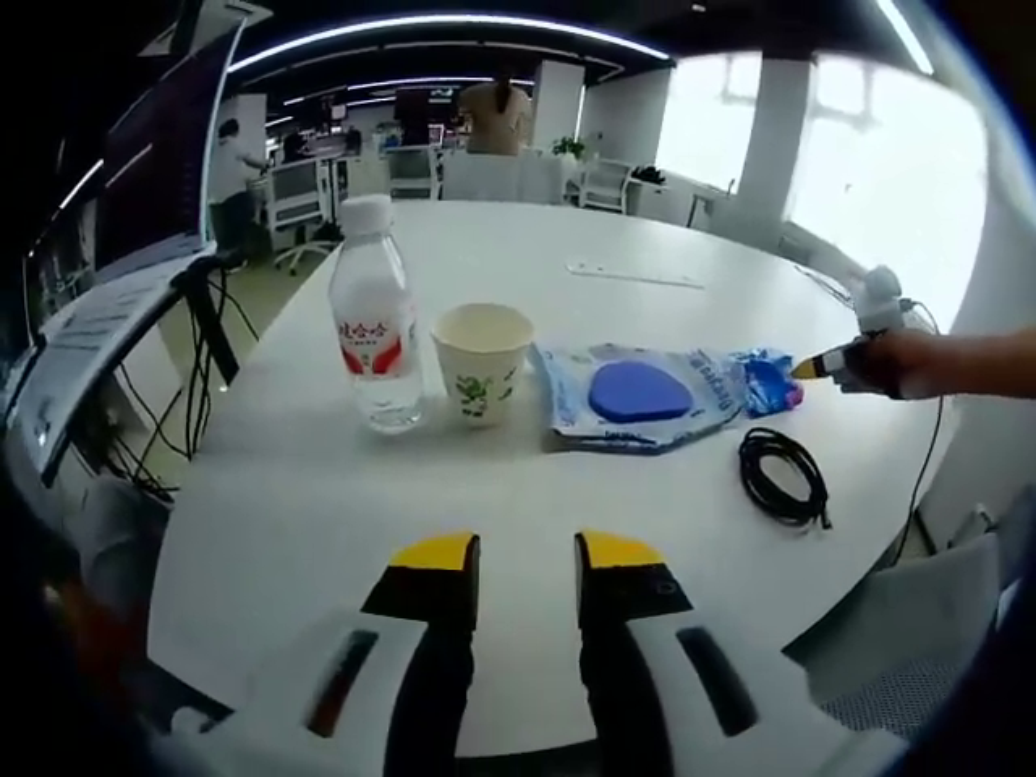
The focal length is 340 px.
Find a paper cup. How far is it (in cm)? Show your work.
Location: (483, 339)
Endpoints: (457, 412), (492, 305)
Apparent size = √((492 − 457)² + (412 − 305)²) = 113 px
Physical size ≈ 9.0 cm
Depth = focal length × physical size ÷ apparent size = 340 × 9.0 ÷ 113 = 27.1 cm
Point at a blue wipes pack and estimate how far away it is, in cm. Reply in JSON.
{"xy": [627, 400], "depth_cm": 30.3}
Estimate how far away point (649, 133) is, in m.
3.53
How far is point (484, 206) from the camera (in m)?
0.93
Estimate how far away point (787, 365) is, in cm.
35.1
